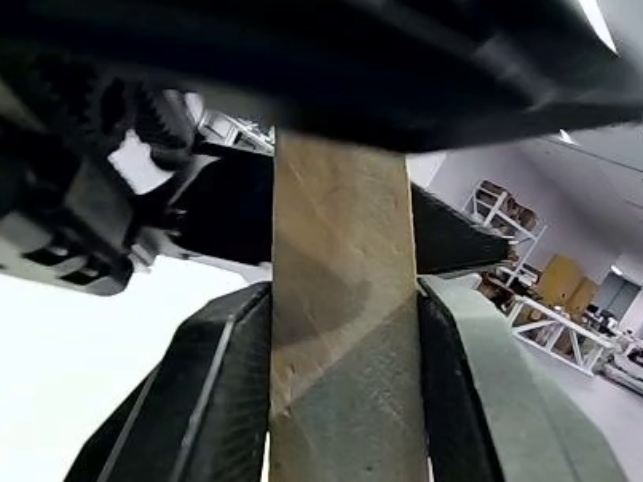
- Camera distance of point x=487, y=316, in cm?
- 7.6 centimeters or so.
- From point x=487, y=316, how far is point x=262, y=308, in cm?
- Looks like 3.9 centimeters.
- Do you think point x=329, y=312 or point x=166, y=98 is closer to the camera?
- I'd say point x=329, y=312.
- how far away is point x=31, y=171 from the camera in this shot
(in cm)
- About 9.2 centimeters.
- How far does point x=262, y=308 lie from the point of view of this shot, in cm?
- Somewhere near 8.8 centimeters.
